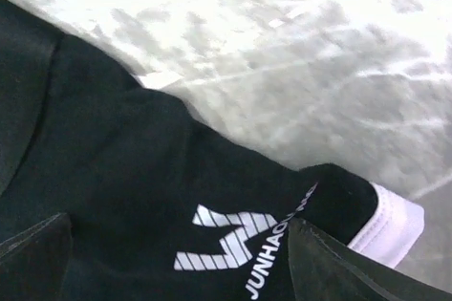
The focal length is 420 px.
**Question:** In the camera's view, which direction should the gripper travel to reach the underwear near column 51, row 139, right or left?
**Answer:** left

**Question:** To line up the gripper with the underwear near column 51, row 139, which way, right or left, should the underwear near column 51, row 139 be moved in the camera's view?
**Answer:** right

